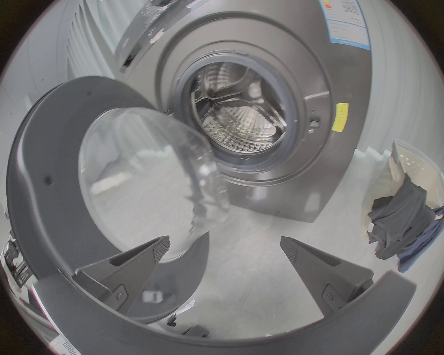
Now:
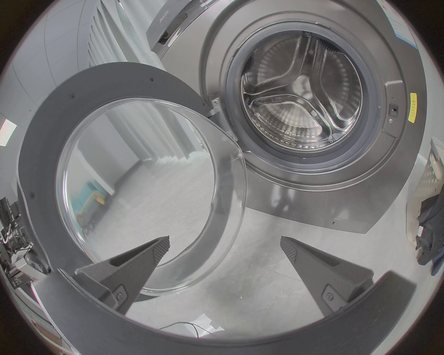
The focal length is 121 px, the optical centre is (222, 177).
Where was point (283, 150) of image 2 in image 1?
[227, 152]
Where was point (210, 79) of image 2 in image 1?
[165, 97]
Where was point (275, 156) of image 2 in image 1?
[220, 158]
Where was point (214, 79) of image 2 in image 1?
[167, 98]
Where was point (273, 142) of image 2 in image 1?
[220, 145]
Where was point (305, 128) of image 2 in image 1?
[260, 129]
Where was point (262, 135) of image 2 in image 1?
[211, 139]
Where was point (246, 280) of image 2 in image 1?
[209, 260]
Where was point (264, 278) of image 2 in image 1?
[223, 257]
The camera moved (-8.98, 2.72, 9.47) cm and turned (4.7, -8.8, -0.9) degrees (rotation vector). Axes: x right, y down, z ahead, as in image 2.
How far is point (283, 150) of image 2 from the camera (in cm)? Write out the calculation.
Same point in image 1: (227, 152)
Lens distortion: too large to triangulate
Depth ≈ 33.6 cm
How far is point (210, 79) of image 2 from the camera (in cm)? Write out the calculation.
Same point in image 1: (165, 97)
Lens distortion: too large to triangulate
Depth ≈ 24.3 cm
